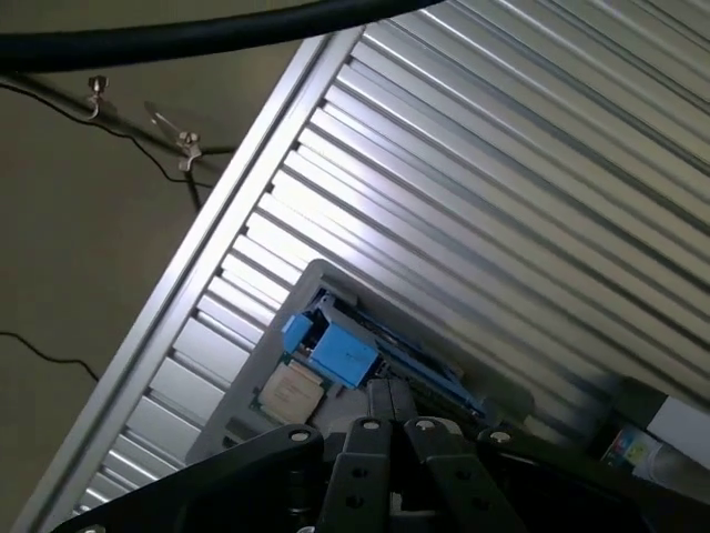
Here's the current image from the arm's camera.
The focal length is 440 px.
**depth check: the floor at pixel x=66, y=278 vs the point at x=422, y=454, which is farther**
The floor at pixel x=66, y=278

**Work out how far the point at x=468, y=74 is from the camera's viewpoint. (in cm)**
34.9 centimetres

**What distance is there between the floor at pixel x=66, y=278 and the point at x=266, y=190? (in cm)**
116.6 centimetres

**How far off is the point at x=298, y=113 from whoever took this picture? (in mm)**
352 millimetres

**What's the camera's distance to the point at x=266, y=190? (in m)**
0.359 metres

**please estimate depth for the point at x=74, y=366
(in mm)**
1244 millimetres

